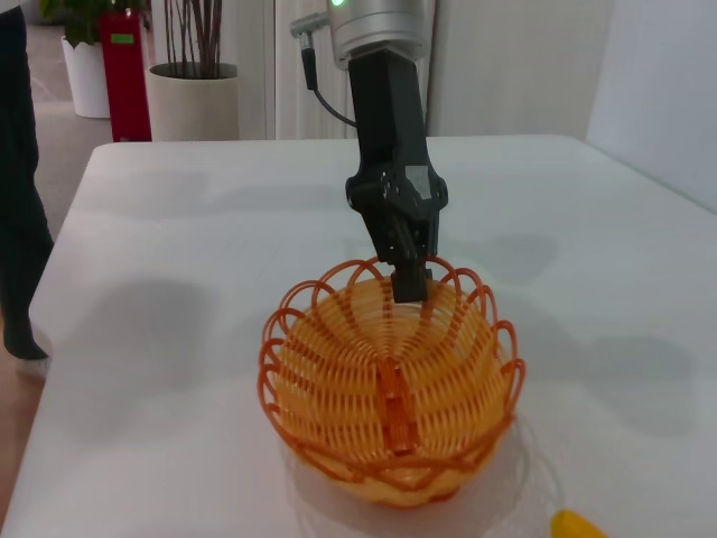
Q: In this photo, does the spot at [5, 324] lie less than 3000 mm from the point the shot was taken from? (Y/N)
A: Y
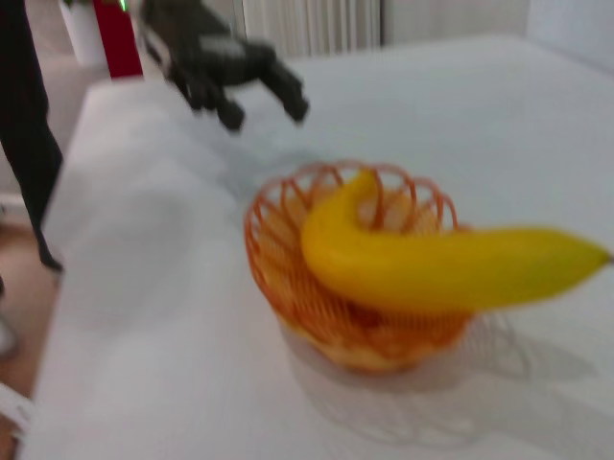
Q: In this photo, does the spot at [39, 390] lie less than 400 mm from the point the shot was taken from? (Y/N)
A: Y
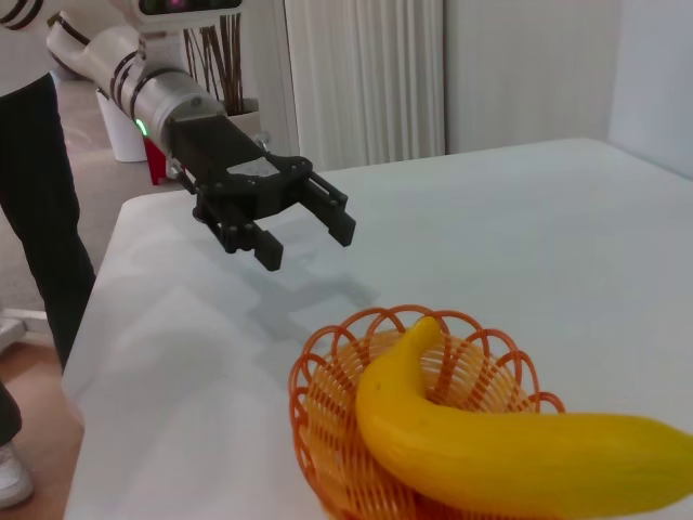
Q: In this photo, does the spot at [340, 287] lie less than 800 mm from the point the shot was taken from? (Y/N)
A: Y
